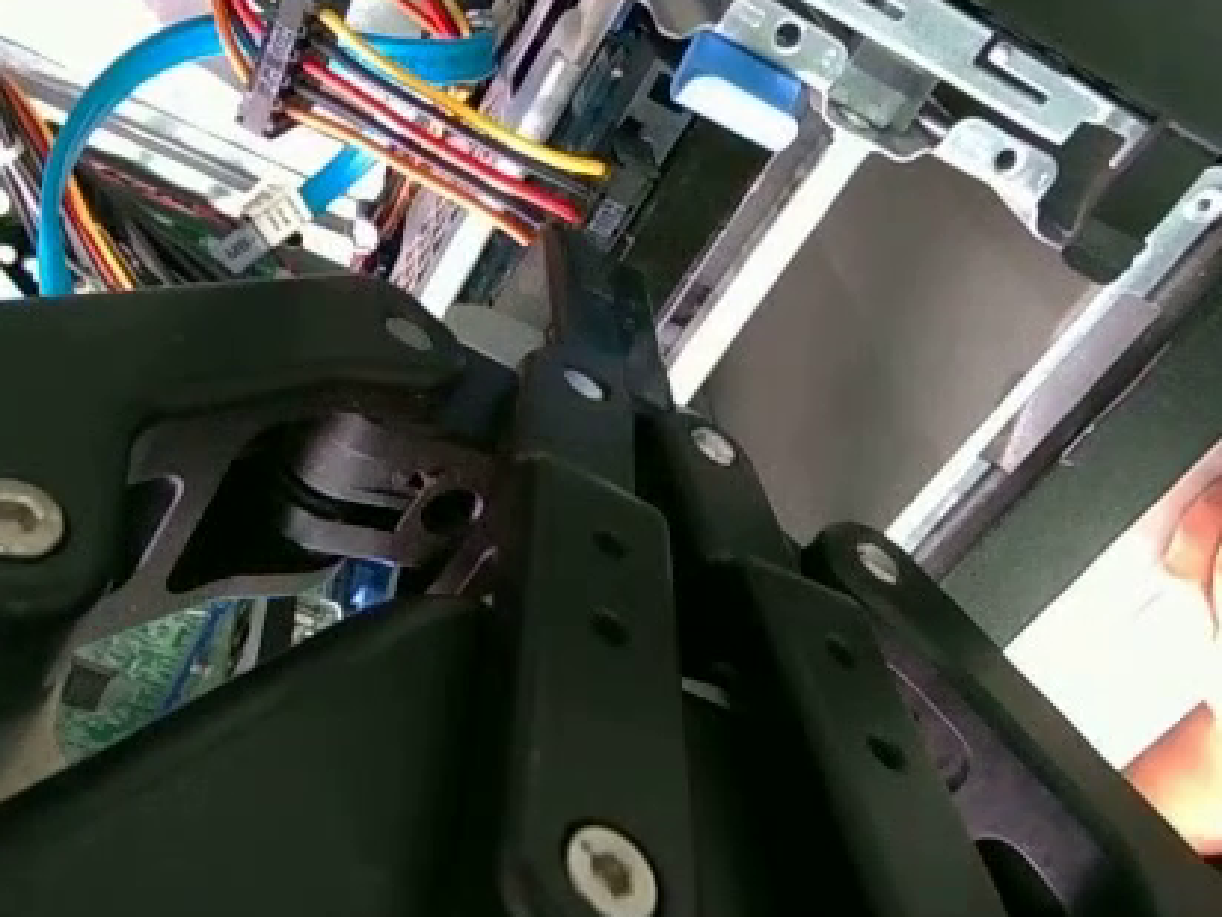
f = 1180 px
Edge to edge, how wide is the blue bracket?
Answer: I'd put it at 0.4 inches.
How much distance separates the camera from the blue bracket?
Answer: Estimated at 5.8 inches.
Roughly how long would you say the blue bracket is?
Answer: That's around 0.7 inches.
